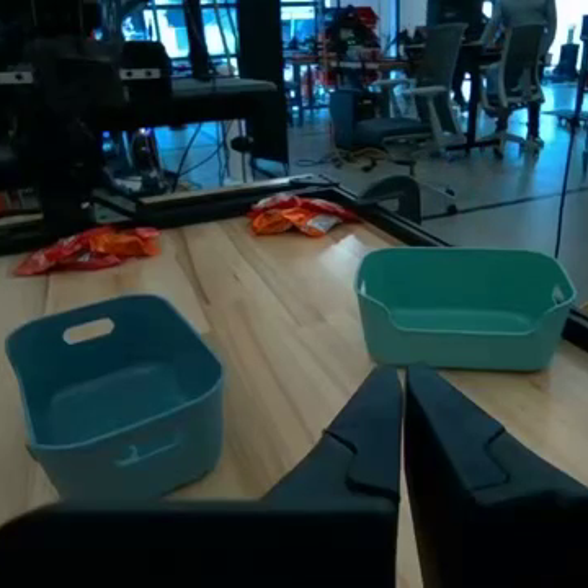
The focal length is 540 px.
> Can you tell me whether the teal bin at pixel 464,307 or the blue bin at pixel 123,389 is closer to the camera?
The blue bin
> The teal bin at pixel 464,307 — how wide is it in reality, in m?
0.141 meters
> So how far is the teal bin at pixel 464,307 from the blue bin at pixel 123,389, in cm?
28.0 centimeters
